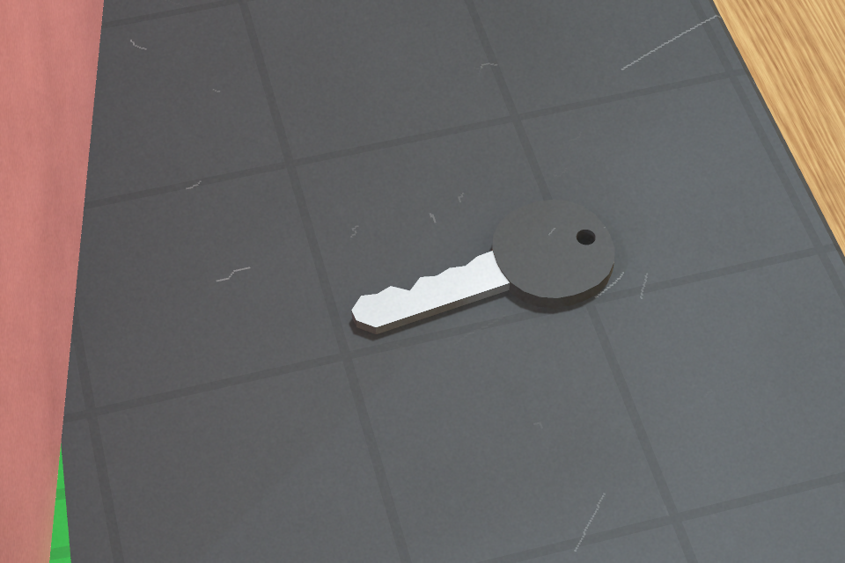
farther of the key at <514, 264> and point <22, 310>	the key at <514, 264>
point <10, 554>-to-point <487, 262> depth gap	7 centimeters
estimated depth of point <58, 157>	33 centimeters
